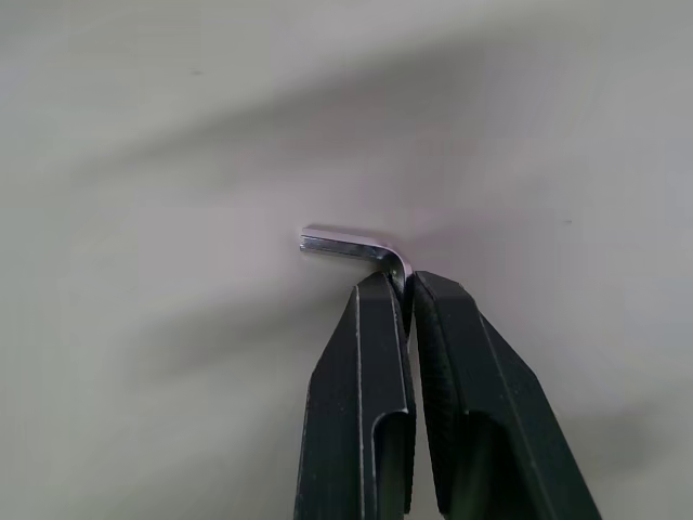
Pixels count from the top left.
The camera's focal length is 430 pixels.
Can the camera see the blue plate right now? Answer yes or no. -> no
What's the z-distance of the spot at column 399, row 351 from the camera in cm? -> The spot at column 399, row 351 sits 6.7cm from the camera.
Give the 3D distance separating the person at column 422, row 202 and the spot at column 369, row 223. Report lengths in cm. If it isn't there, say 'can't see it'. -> can't see it
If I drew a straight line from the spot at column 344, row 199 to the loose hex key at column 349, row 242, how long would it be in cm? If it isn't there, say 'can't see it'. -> The 3D distance between the spot at column 344, row 199 and the loose hex key at column 349, row 242 comes to 1.1cm.
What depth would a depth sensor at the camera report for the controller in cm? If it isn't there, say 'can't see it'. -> can't see it
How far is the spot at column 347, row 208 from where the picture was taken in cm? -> Along the camera's viewing axis, the spot at column 347, row 208 is 10.5cm out.
